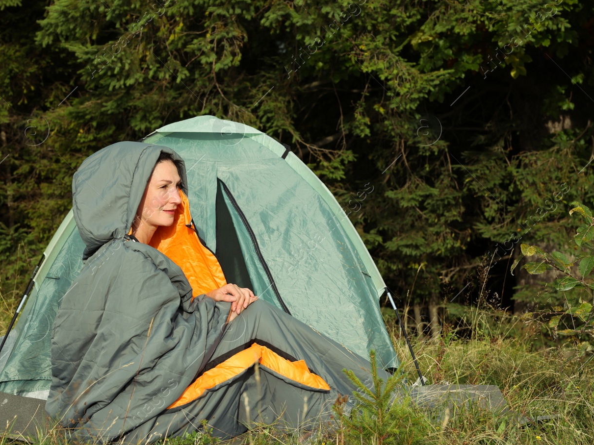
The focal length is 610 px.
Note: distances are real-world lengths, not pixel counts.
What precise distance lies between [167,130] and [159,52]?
2.03 metres

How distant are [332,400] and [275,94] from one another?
3.46 metres

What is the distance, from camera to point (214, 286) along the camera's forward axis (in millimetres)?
3279

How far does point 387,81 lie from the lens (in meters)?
5.22

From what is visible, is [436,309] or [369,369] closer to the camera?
[369,369]

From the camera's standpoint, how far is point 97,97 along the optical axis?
18.8 ft

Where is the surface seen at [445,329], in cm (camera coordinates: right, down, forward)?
(96, 69, 387)

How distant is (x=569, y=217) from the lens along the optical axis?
4.34m

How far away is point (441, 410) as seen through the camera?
238cm

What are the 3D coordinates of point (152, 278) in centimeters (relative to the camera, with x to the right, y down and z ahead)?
(-56, 22, 240)

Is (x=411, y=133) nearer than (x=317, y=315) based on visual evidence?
No

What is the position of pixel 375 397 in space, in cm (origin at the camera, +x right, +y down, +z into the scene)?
(27, 60, 206)

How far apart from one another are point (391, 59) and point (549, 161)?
1607mm

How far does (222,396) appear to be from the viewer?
2.42 metres

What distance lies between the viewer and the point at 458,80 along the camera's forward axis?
17.0ft

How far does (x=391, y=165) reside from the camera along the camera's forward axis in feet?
18.0

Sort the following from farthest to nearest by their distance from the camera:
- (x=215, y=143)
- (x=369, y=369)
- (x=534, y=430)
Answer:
(x=215, y=143), (x=369, y=369), (x=534, y=430)

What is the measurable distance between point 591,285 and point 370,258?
1291 mm

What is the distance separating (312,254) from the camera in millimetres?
3539

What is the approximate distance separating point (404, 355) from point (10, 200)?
200 inches

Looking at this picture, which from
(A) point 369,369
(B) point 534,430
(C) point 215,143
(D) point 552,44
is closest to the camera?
(B) point 534,430

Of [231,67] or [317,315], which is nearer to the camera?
[317,315]

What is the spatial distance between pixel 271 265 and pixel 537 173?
2.73m
